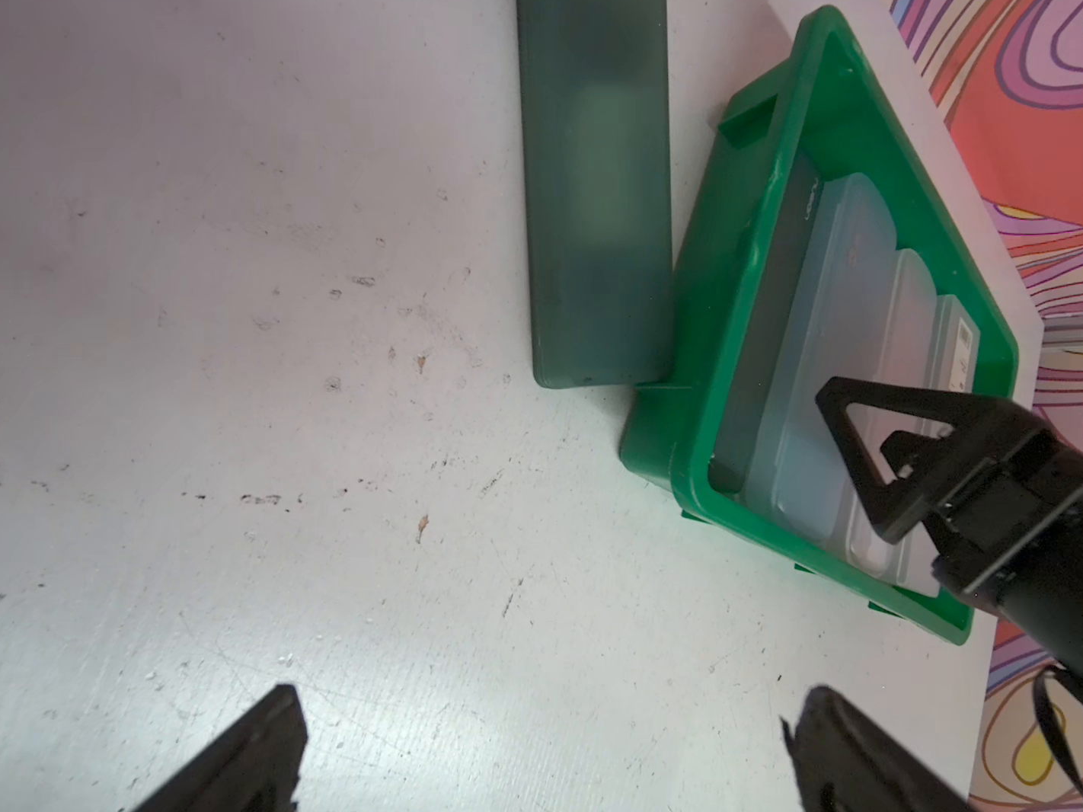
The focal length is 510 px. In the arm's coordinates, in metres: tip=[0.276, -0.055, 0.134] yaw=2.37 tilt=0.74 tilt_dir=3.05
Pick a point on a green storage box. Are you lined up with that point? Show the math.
Green storage box: at (847, 127)
Where the gripper would land if lowered vertically: (363, 559)
Error right in the image ≈ 0.264 m
Error up in the image ≈ 0.206 m
Image right, in the arm's axes = (cos(yaw), sin(yaw)) = (cos(2.37), sin(2.37)) = (-0.717, 0.697)
Image up, in the arm's axes = (-sin(yaw), cos(yaw)) = (-0.697, -0.717)
Move = error right × image right + error up × image up = 0.264 × (-0.717, 0.697) + 0.206 × (-0.697, -0.717) = (-0.333, 0.036) m
New position = tip + move = (0.276, -0.055) + (-0.333, 0.036) = (-0.057, -0.019) m
Distance to move = √((-0.333)² + 0.036²) = 0.335 m
Lined up (within 0.02 m)? 0.335 ≥ 0.02, so no
